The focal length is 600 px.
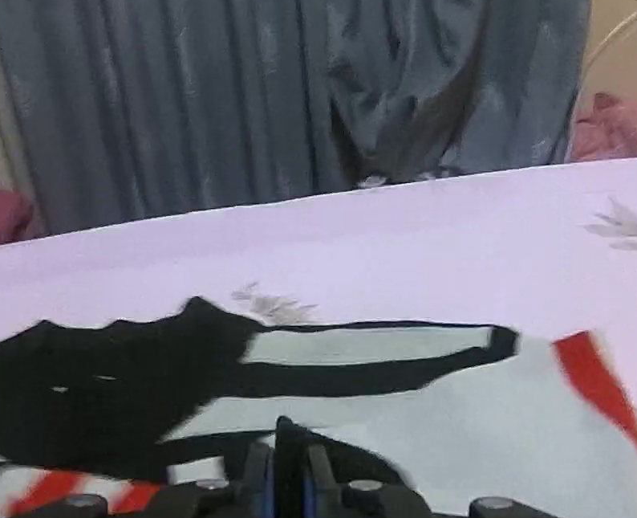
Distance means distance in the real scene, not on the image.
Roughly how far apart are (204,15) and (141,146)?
0.35m

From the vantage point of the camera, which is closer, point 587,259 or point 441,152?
point 587,259

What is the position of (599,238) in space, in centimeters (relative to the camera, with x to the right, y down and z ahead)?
(17.3, -1.5, 34.1)

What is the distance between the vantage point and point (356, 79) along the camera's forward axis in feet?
4.39

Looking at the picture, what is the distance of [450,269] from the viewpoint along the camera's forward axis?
32.8cm

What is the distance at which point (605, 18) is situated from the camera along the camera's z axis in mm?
1334

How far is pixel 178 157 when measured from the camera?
1.44 meters

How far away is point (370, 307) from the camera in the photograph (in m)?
0.30

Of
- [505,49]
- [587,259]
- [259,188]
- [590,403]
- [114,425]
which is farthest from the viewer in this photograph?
[259,188]

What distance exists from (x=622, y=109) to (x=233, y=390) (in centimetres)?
149.3

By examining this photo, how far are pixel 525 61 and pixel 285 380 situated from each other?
4.047 feet

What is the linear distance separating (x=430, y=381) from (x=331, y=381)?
4.2 cm

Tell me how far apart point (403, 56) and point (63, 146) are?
847 millimetres

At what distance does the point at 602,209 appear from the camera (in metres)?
0.37

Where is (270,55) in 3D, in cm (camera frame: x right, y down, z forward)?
(-10.6, -47.2, 133.6)

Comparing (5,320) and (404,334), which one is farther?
(5,320)

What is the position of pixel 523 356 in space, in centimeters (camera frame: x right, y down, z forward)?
(8.7, 4.0, 24.0)

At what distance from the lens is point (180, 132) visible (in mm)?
1407

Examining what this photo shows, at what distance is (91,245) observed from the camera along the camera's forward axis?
413 millimetres

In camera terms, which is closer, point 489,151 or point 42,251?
point 42,251

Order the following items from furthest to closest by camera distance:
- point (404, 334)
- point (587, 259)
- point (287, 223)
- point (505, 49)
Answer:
point (505, 49), point (287, 223), point (587, 259), point (404, 334)

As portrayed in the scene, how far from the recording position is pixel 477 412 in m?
0.22

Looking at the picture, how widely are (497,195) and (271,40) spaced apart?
1.05 m
